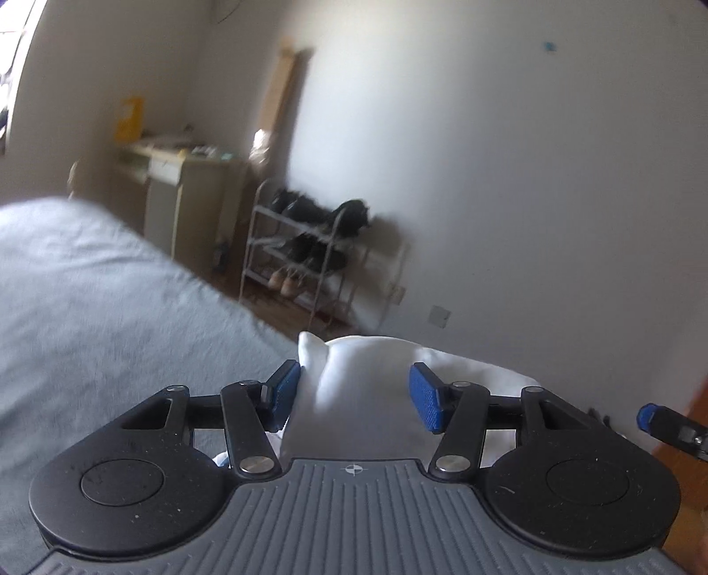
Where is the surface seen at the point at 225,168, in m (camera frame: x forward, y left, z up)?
(1.429, 0.622, 0.590)

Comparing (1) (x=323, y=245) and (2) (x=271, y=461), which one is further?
(1) (x=323, y=245)

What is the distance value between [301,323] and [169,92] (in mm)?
1625

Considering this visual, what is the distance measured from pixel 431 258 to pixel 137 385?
1234 millimetres

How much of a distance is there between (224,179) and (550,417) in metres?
1.649

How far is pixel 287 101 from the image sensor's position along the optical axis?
1.410 m

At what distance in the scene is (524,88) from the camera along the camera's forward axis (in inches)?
38.75

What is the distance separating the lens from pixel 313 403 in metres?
0.128

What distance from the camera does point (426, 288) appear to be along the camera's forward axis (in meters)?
1.428

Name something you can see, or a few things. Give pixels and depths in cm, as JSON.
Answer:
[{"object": "grey bed", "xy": [111, 310], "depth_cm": 40.4}, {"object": "bunched white garment", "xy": [363, 376], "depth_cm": 13.4}, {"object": "shoe rack", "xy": [310, 257], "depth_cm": 145.5}, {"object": "low cabinet", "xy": [186, 186], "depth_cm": 129.5}]

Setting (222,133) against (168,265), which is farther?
(222,133)

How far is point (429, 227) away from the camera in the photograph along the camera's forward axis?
134.0cm

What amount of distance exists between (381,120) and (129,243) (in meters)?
1.100

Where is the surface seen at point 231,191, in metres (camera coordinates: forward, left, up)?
(1.563, 0.634, 0.514)

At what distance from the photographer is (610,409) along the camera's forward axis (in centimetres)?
118.8

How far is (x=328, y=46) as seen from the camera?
1.254m

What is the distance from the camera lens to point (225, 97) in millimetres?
1557

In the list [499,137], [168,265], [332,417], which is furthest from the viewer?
[499,137]
